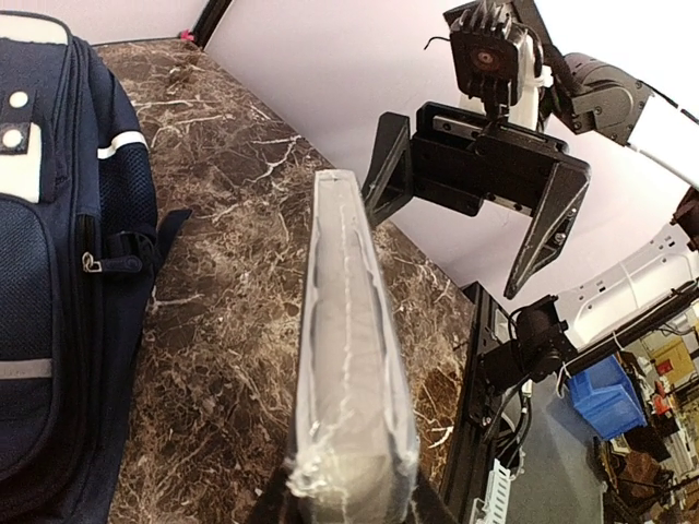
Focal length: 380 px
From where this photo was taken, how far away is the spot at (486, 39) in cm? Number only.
14.0
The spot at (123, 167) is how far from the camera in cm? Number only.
24.3
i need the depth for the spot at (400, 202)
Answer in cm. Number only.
24.9
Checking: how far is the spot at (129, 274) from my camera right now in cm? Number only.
22.3
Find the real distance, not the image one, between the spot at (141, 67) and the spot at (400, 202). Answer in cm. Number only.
44.4
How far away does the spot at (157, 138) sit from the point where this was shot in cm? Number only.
38.1
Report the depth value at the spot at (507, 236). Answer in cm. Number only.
62.6
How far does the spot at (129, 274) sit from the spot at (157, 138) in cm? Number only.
23.0
